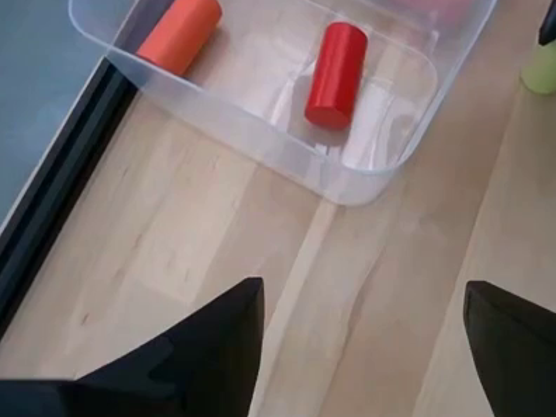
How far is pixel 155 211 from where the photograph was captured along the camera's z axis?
29.5 cm

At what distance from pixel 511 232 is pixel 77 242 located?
0.889 ft

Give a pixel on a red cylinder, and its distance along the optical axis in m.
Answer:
(334, 73), 0.277 m

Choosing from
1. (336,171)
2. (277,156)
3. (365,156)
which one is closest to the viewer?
(336,171)

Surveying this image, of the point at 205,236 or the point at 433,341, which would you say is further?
the point at 205,236

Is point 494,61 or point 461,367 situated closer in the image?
point 461,367

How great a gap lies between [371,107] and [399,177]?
52 mm

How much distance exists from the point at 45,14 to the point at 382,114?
1.401 meters

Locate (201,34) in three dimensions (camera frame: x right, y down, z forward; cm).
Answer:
(-5.0, -11.4, 30.6)

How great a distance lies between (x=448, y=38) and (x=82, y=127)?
0.827ft

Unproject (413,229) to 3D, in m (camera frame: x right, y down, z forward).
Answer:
(0.084, 0.013, 0.276)

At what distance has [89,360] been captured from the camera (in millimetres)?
275

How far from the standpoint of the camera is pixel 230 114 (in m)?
0.241

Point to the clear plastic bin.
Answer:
(282, 120)

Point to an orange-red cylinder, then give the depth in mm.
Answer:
(180,28), 296 mm

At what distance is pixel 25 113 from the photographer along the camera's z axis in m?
1.296

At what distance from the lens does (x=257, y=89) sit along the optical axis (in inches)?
12.29

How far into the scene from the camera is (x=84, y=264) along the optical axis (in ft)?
0.954

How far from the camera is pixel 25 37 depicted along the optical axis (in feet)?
4.470

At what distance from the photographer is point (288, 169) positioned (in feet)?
0.906
